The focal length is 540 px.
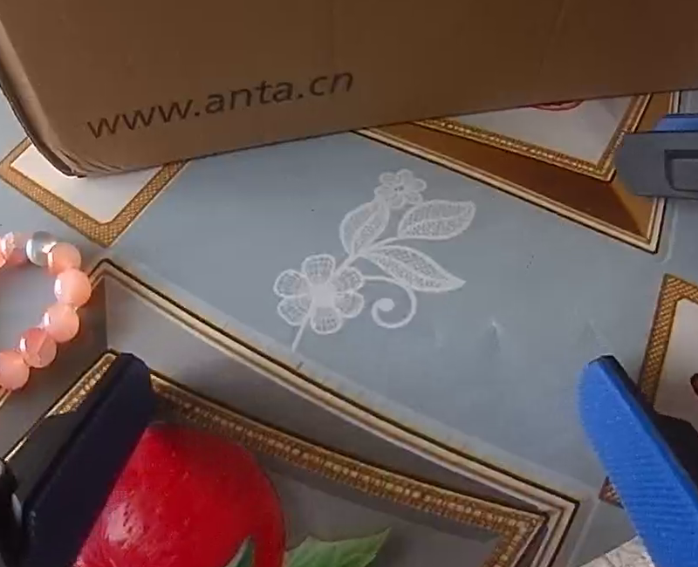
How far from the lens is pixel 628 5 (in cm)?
13.1

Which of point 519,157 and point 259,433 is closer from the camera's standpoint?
point 259,433

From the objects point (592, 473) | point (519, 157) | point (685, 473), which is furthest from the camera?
point (519, 157)

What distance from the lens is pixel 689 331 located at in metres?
0.123

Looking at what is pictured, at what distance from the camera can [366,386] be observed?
0.119 metres

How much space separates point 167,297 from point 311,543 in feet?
0.227

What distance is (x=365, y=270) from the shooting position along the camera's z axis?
13.5cm

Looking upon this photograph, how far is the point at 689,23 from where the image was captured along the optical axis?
0.141 meters

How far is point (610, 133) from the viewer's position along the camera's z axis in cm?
15.9

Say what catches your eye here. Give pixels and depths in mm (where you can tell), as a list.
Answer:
- pink bead bracelet (9, 317)
- tablecloth (218, 225): 142 mm

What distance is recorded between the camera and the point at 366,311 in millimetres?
129

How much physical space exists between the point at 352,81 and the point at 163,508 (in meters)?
0.118

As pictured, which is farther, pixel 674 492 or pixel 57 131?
pixel 57 131

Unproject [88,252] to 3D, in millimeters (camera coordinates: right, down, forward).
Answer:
(-73, -7, 138)

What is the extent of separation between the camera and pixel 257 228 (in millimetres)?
141

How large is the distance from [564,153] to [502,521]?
110 mm

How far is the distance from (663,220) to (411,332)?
0.284 ft

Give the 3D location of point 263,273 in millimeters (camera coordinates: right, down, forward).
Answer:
(-21, -2, 134)
